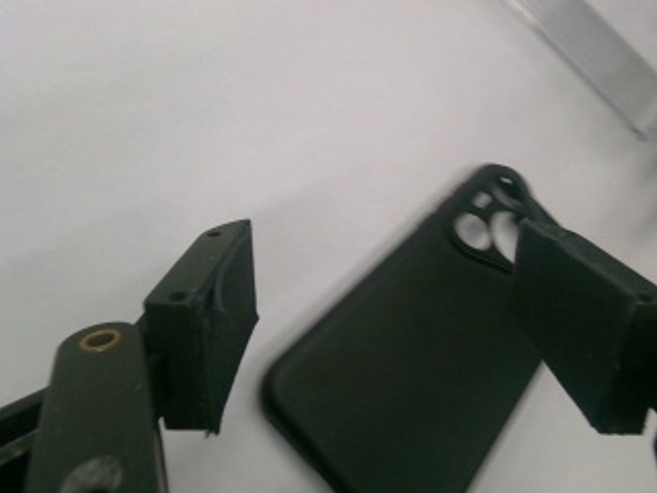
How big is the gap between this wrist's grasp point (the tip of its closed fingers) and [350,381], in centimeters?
5.8

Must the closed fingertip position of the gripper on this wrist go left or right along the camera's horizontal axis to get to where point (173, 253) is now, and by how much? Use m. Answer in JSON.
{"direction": "left", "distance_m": 0.067}

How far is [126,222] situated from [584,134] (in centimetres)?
26.9

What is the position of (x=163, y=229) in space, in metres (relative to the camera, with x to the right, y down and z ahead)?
(-0.059, -0.006, 0.160)

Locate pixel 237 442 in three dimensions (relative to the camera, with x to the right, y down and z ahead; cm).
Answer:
(-2.9, 6.1, 14.0)

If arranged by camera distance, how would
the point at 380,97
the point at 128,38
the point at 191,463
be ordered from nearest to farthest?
the point at 191,463, the point at 128,38, the point at 380,97

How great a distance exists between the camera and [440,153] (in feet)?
0.737

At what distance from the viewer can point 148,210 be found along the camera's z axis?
161mm

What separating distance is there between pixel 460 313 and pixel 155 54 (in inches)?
6.56

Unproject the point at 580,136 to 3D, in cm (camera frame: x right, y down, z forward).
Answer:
(15.8, -6.9, 27.4)

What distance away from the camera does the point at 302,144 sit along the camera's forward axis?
197 millimetres

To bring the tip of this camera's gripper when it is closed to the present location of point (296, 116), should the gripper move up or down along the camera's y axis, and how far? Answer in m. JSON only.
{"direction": "up", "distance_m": 0.061}

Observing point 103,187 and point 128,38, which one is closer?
point 103,187

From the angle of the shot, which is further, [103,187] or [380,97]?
[380,97]

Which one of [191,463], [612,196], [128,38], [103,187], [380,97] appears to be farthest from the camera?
[612,196]

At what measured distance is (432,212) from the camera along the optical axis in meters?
0.195

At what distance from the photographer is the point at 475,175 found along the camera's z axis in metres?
0.212

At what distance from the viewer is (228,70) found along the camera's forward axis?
0.200 metres

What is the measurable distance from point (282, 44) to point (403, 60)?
0.069 m

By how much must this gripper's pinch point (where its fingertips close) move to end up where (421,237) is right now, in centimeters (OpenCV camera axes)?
(2.7, -0.6, 7.4)

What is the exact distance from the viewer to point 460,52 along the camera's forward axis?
0.873ft

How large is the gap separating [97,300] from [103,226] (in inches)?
1.03

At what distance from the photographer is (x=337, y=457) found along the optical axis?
0.454ft

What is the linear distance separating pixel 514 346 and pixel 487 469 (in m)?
0.048

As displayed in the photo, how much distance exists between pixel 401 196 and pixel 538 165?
0.099m

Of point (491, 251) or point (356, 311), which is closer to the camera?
point (356, 311)

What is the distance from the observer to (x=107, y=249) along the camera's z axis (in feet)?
0.494
